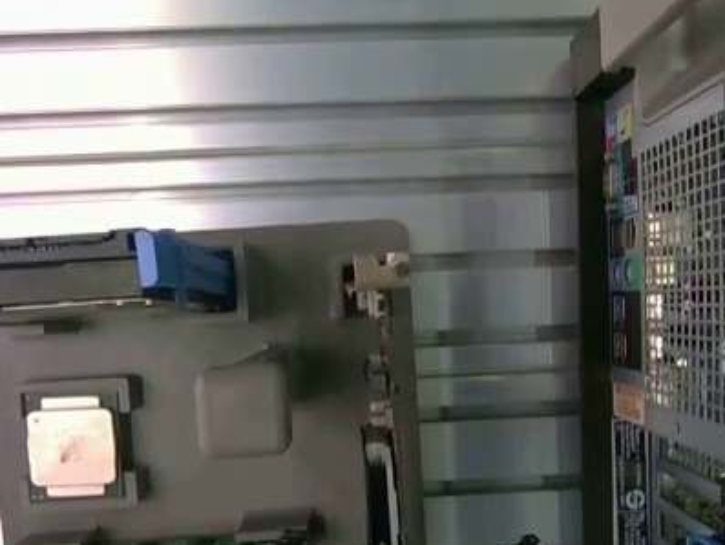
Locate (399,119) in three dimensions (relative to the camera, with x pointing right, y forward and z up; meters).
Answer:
(0.019, 0.380, 0.078)

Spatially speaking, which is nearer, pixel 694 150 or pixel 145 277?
pixel 145 277

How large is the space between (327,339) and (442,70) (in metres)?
0.150

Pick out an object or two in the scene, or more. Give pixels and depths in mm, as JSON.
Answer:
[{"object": "gpu", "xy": [380, 509], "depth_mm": 289}]

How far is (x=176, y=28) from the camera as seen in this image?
0.382m

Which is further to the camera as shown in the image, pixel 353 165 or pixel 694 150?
pixel 353 165

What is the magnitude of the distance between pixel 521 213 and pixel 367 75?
10.6 centimetres

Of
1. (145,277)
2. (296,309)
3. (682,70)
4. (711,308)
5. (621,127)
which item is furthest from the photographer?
(296,309)

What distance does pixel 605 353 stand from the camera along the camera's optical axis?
0.356m

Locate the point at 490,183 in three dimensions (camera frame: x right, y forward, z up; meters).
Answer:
(0.066, 0.378, 0.045)

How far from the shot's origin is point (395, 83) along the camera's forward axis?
0.380 meters

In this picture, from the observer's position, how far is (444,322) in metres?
0.374

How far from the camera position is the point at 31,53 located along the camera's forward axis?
1.251ft

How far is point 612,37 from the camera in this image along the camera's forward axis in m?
0.315

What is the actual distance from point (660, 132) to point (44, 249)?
239 mm

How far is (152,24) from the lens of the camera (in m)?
0.382

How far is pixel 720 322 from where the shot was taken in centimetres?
25.0

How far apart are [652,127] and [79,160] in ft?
0.910
